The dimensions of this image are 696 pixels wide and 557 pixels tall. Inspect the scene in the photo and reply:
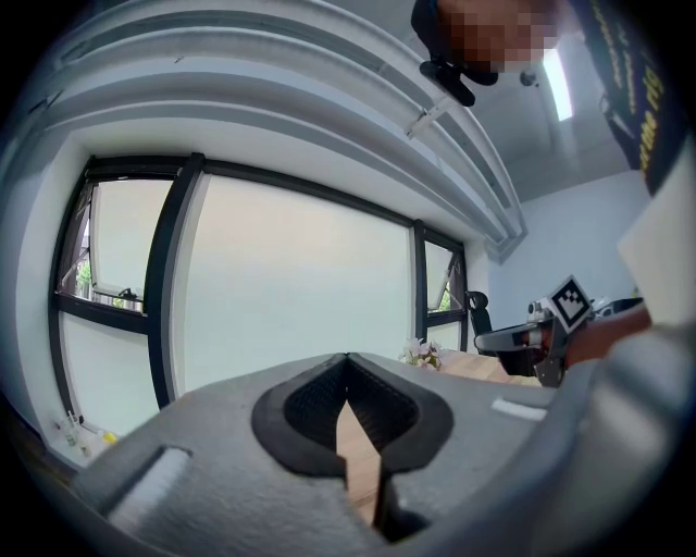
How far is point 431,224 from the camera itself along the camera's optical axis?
4.651ft

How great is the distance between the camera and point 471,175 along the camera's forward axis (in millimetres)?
960

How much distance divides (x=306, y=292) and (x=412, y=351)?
0.63m

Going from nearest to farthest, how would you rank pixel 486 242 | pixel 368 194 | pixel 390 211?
1. pixel 368 194
2. pixel 390 211
3. pixel 486 242

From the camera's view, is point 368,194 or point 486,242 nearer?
point 368,194

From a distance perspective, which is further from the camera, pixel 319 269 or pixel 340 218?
pixel 340 218

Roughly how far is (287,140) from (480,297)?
62.38 inches

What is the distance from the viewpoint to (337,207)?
1077 mm

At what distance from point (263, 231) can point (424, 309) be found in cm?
129.0

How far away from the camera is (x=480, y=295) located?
3.530 ft

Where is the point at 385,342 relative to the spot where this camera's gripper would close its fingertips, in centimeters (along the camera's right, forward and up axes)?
(26.5, 103.7, -43.6)

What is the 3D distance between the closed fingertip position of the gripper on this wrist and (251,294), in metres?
0.83

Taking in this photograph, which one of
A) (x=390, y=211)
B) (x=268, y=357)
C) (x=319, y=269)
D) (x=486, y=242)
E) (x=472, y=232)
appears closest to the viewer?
(x=268, y=357)

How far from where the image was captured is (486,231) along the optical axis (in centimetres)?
182.0

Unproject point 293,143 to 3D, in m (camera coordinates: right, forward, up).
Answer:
(-0.261, 0.632, 0.629)

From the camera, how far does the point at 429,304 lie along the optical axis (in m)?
1.61

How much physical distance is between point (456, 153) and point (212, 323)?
171.6 centimetres

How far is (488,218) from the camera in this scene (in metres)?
1.53

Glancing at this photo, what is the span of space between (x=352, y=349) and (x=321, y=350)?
217 mm

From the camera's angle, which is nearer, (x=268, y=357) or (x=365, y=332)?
(x=268, y=357)

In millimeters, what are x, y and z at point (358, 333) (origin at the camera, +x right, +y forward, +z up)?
(65, 1047, -380)

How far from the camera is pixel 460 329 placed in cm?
175.2

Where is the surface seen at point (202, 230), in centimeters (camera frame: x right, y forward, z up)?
(-75.8, 67.6, 23.9)

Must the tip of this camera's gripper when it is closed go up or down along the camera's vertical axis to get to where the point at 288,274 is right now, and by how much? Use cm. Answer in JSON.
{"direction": "up", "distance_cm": 6.0}

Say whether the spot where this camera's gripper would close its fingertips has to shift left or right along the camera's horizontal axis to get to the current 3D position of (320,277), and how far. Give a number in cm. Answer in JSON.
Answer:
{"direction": "left", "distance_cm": 17.5}

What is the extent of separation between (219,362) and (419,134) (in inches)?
64.44

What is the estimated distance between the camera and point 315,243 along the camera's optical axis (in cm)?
97.5
